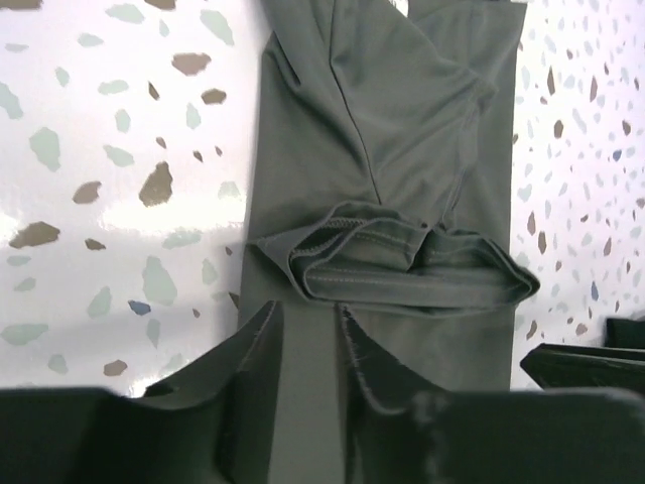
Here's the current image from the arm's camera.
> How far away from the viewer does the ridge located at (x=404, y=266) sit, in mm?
249 millimeters
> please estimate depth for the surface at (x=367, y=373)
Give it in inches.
3.2 inches
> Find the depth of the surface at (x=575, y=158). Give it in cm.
39.0 centimeters
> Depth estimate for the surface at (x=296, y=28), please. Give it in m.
0.229 meters
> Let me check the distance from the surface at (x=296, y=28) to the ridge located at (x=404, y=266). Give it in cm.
15.7 centimeters
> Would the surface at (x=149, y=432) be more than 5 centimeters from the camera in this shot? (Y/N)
N
